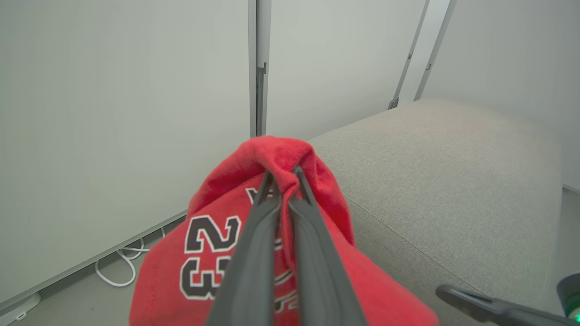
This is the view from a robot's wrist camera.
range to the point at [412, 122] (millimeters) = 701
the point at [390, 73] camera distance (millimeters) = 1253
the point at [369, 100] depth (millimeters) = 1239
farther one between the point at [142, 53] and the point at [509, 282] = point at [142, 53]
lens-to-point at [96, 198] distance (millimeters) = 501
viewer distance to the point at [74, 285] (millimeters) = 553
